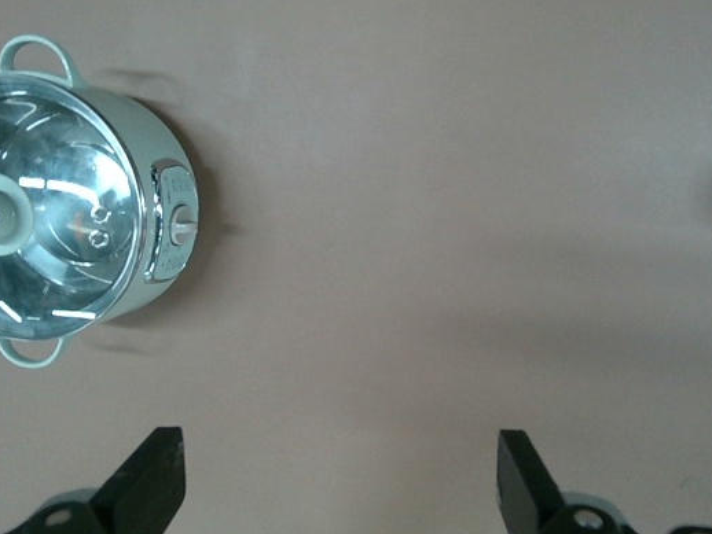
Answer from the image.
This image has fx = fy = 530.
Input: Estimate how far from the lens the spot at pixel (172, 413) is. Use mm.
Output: 654
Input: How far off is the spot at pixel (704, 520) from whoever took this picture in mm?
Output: 599
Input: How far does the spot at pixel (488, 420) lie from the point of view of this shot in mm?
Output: 609
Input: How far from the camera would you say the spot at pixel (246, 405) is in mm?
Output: 641
